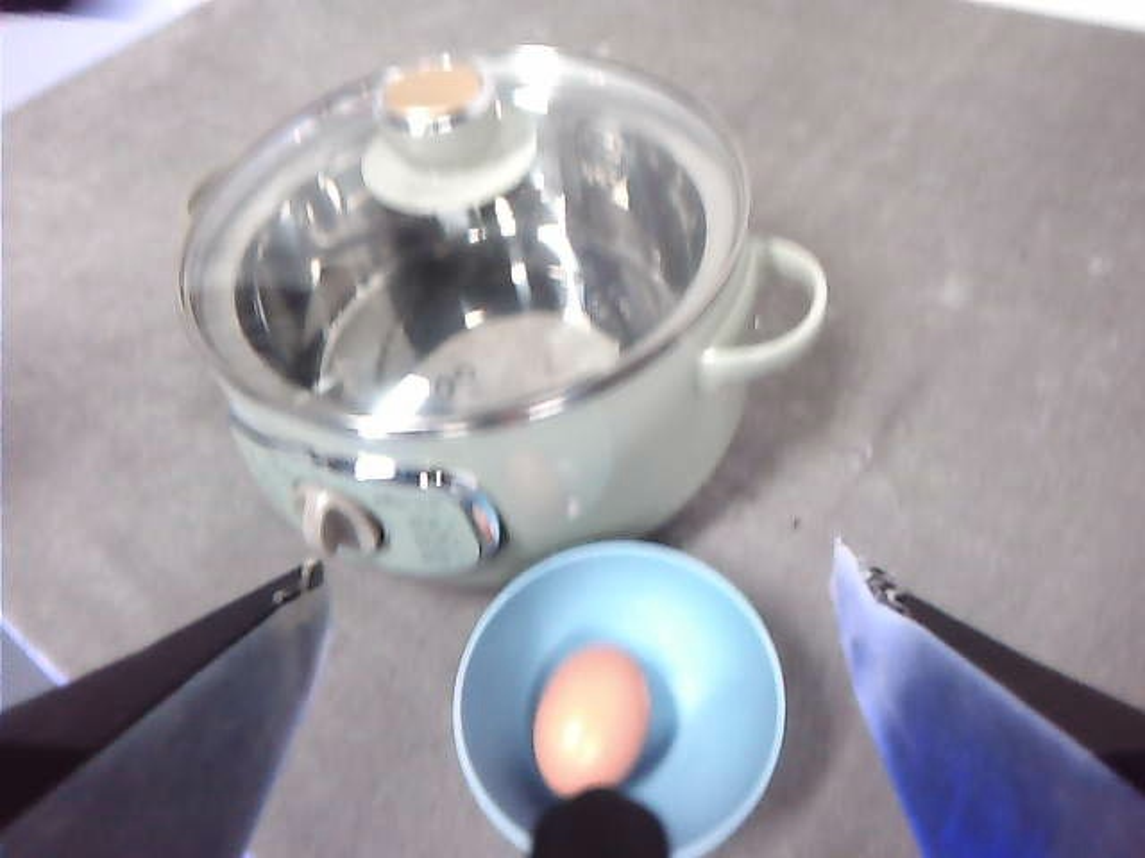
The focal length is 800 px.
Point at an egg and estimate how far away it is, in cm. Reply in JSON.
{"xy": [591, 717], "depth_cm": 30.7}
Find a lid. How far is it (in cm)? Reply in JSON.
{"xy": [471, 242], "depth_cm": 44.9}
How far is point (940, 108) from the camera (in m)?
0.573
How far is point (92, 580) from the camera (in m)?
0.410
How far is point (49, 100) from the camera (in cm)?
71.6
